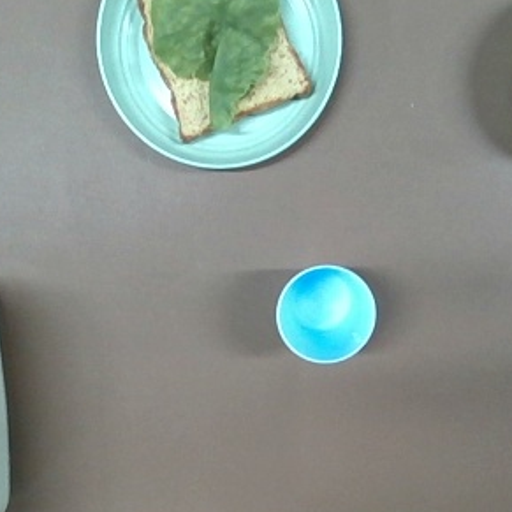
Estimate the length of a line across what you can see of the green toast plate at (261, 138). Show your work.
Physical size ≈ 19.9 cm
Edges: (97, 39), (342, 39)
Size in the image = 342 - 97 = 245 px
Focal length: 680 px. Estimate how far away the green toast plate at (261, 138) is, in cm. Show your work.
Depth = focal length * physical size / size in the image = 680 * 19.9 / 245 = 55.2 cm
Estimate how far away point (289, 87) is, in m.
0.555
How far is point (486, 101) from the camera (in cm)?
57.5
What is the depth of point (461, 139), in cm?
58.1
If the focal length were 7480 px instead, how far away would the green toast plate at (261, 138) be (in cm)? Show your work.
Depth = focal length * physical size / size in the image = 7480 * 19.9 / 245 = 607.6 cm
